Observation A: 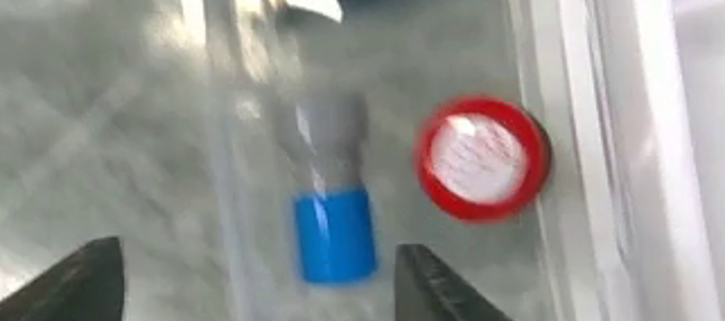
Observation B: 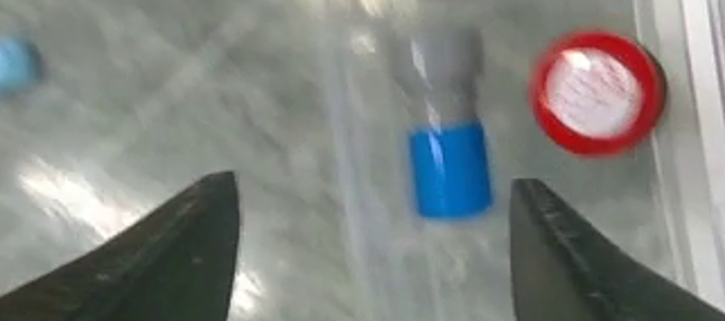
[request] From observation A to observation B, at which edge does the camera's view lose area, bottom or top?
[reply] top
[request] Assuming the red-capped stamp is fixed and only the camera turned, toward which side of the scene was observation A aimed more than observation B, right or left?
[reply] right
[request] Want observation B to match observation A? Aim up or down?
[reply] up
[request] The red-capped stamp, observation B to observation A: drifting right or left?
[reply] left
